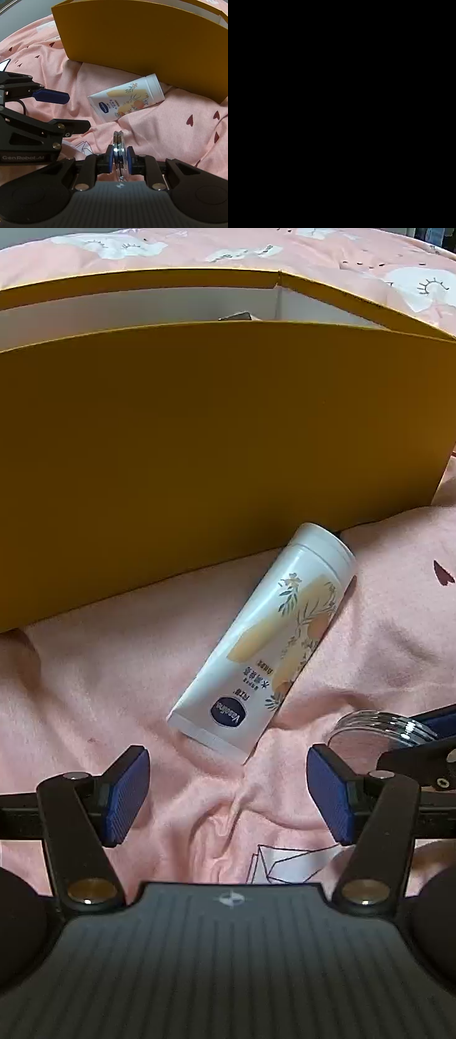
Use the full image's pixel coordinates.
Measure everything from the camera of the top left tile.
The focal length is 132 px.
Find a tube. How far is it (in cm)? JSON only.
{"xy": [128, 100], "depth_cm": 18.5}
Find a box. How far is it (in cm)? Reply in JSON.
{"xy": [149, 44], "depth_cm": 14.2}
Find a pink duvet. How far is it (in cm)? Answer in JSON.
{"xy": [184, 126], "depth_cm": 15.0}
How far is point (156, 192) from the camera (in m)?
0.050
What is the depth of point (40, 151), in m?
0.076
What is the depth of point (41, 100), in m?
0.146
